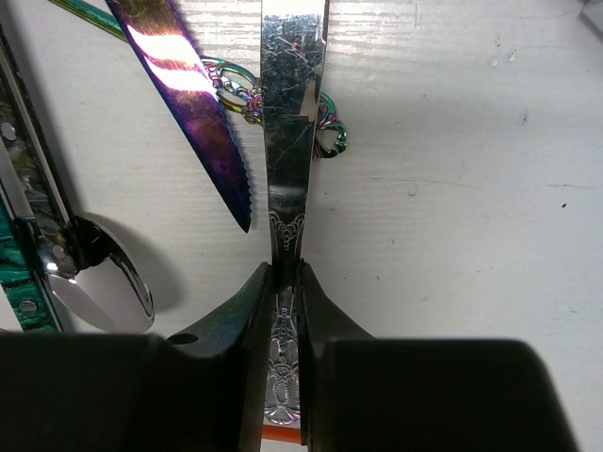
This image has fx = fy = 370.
Q: From this vantage point, how far off is point (x=227, y=82) in cm? Round it.
A: 13 centimetres.
Q: What is the depth value of point (x=193, y=137) in cm? Round it.
A: 13 centimetres.
Q: How far does the camera sit from point (x=157, y=226) in cm? Round it.
A: 15 centimetres.
Q: Estimate the camera's range to point (x=372, y=21). Measure in cm. Round it.
A: 12 centimetres.
Q: camera to point (x=32, y=15) distance pls
Measure in cm. Round it.
A: 13 centimetres.
